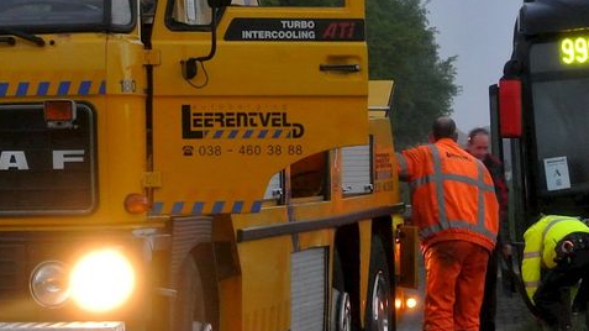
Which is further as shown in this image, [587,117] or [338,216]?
[587,117]

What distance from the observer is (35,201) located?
804 cm

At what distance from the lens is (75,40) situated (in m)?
8.05

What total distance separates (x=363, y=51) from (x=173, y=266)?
4.59 feet

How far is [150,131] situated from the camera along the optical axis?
835 centimetres

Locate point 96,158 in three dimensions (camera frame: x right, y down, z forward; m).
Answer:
(-0.80, -0.03, 8.00)

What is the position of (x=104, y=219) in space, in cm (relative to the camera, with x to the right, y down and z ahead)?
(-77, 22, 798)

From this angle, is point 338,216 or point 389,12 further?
point 389,12

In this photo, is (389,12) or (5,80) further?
(389,12)

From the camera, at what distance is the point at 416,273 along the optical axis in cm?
1424

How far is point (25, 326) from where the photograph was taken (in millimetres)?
7788

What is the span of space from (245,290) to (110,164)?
154 cm

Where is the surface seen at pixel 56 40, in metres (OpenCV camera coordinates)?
(-0.97, -0.51, 8.04)

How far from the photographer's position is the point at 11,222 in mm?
8059

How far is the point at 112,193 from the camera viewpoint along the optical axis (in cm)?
800

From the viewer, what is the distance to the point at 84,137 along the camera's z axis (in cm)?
799

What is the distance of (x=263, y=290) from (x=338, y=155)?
1776mm

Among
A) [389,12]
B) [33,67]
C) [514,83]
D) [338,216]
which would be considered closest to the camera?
[33,67]

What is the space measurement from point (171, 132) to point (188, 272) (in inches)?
24.7

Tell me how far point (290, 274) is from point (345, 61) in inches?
70.0

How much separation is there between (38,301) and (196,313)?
101 centimetres

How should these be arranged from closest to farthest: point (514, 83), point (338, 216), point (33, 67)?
point (33, 67)
point (338, 216)
point (514, 83)

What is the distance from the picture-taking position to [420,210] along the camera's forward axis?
12.8 m
